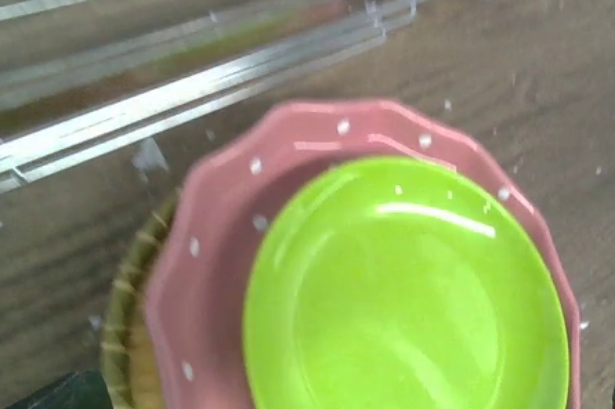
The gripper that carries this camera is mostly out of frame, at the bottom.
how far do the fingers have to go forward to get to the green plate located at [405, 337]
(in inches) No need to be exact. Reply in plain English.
It's 4 inches.

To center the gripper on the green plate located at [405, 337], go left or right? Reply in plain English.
The green plate located at [405, 337]? right.

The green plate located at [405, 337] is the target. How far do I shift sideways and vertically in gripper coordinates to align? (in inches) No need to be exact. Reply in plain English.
The gripper should go 1 inch right and 3 inches down.

